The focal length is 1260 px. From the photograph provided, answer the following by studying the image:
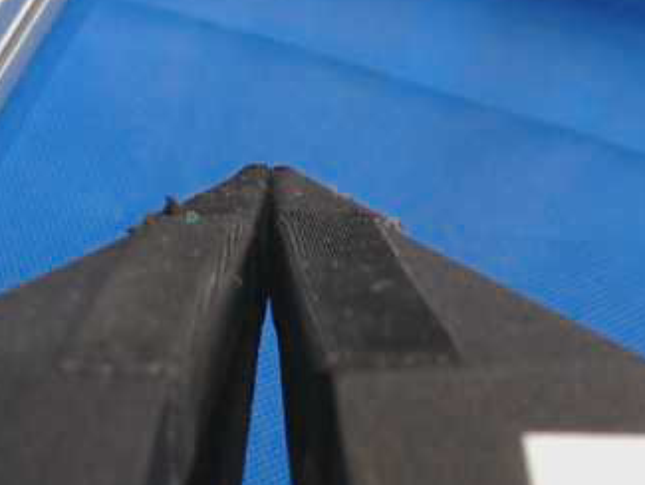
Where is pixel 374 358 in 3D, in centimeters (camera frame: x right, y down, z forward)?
(0.3, 0.8, 8.3)

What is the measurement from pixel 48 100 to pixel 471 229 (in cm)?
10.0

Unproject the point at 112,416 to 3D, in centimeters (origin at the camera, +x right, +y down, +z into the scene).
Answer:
(-1.2, 1.0, 7.3)

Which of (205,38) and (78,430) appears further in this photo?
(205,38)

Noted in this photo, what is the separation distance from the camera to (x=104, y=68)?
0.295m

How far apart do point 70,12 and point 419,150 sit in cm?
9.3

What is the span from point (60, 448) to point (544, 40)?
26.0 cm

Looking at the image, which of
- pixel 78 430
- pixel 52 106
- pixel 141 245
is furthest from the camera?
pixel 52 106

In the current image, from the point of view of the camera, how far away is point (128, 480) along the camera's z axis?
0.223 ft

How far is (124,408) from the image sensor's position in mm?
73

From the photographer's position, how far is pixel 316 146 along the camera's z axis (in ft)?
0.938

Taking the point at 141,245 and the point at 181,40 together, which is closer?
the point at 141,245

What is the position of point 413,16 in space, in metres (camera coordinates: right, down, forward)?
(0.023, -0.056, 0.314)

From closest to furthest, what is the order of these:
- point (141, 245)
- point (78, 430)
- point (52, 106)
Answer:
1. point (78, 430)
2. point (141, 245)
3. point (52, 106)

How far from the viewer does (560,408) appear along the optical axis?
0.244 feet

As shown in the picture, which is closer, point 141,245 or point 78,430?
point 78,430

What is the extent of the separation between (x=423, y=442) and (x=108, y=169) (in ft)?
0.700

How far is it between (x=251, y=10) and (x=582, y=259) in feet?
0.334

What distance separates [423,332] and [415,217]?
0.190 metres

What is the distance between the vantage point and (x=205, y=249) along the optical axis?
0.361 feet

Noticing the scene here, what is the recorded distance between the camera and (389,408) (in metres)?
0.074

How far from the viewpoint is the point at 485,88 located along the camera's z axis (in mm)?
302

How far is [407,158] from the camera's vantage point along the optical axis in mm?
286
